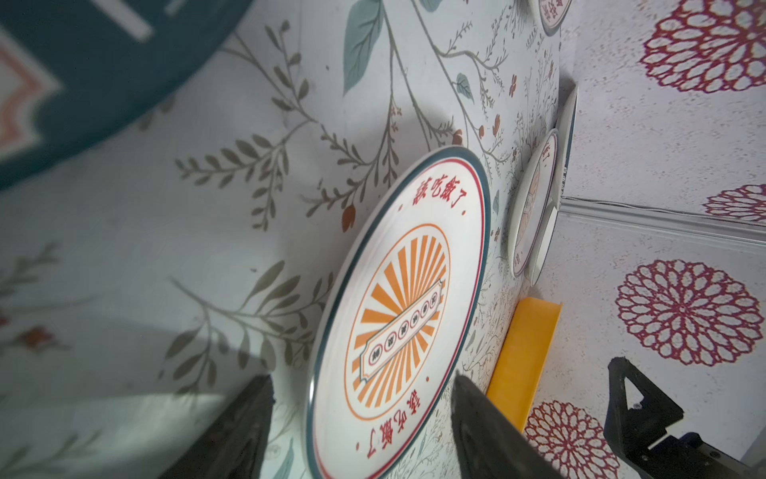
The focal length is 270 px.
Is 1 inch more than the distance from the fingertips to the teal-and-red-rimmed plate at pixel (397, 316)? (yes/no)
No

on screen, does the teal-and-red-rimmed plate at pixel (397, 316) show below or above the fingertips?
Above

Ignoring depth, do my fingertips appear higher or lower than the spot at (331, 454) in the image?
Higher

